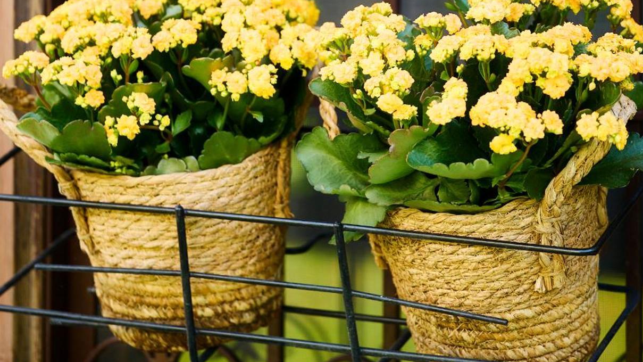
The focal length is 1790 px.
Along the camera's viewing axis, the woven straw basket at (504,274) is 135cm out.
